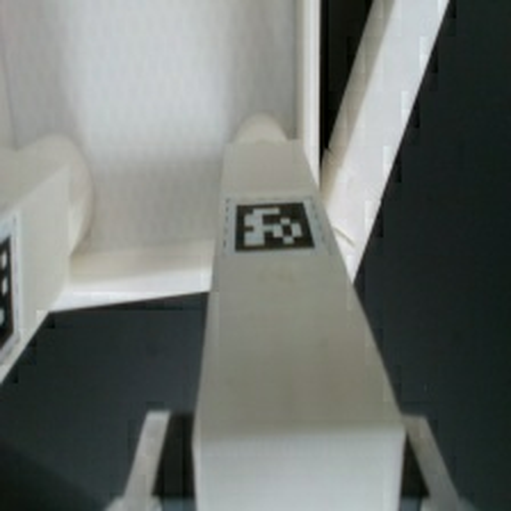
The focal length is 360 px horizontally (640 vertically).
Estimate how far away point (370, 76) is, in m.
0.152
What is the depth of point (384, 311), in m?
0.203
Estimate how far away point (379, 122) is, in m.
0.153
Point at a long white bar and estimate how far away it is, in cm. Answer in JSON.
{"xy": [398, 39], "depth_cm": 14.8}
